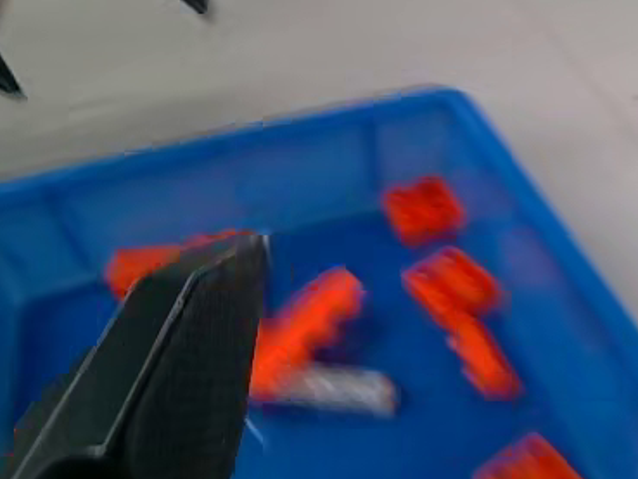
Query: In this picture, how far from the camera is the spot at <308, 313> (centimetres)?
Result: approximately 28.7 centimetres
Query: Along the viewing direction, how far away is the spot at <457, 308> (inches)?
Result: approximately 11.1 inches
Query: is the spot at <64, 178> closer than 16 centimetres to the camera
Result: no
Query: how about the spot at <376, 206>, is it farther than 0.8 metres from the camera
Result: no
